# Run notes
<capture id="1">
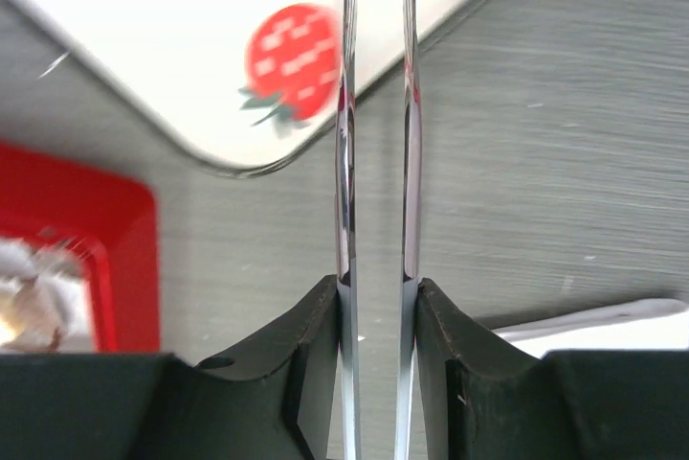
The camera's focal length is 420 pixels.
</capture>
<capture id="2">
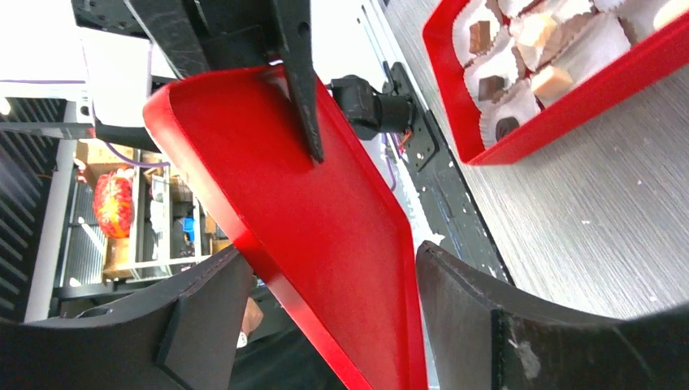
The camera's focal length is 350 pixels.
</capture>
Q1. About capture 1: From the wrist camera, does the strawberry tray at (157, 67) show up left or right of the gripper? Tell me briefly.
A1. Left.

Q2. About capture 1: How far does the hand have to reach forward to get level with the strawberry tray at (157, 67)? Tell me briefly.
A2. Something like 10.6 centimeters.

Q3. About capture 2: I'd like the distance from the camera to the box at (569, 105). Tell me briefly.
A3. 28.7 centimeters, roughly.

